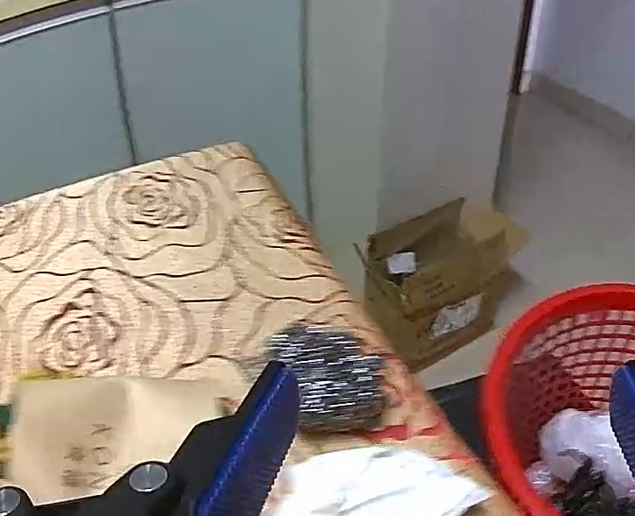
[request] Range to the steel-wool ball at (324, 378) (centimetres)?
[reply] Roughly 22.5 centimetres from the viewpoint.
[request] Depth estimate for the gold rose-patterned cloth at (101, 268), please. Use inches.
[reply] Approximately 13.7 inches.
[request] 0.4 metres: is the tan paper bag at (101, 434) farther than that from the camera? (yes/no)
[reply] No.
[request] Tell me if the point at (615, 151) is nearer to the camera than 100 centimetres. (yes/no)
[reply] No.
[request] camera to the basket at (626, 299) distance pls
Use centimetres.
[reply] Approximately 31.2 centimetres.
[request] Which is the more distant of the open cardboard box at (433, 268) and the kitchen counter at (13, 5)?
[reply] The open cardboard box, it's more distant.
